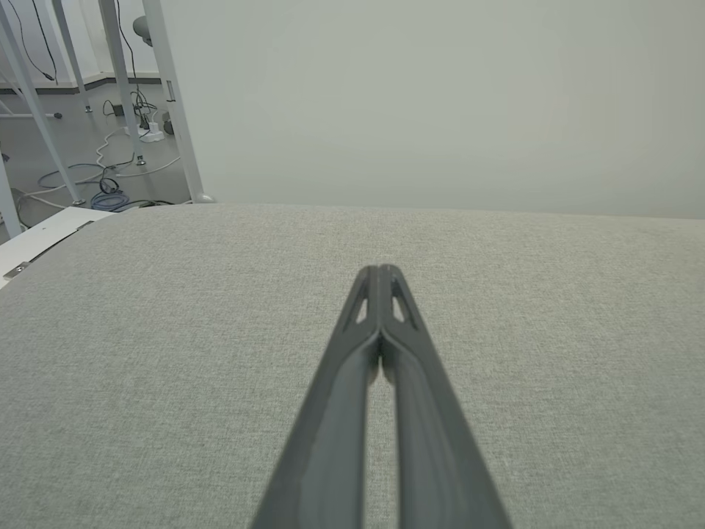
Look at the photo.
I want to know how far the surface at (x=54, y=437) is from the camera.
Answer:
The surface at (x=54, y=437) sits about 0.212 metres away.
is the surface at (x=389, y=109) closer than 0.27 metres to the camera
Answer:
nope
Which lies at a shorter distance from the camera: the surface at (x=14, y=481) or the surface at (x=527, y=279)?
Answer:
The surface at (x=14, y=481) is the nearer one.
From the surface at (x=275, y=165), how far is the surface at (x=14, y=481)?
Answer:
Roughly 0.574 metres in a straight line.
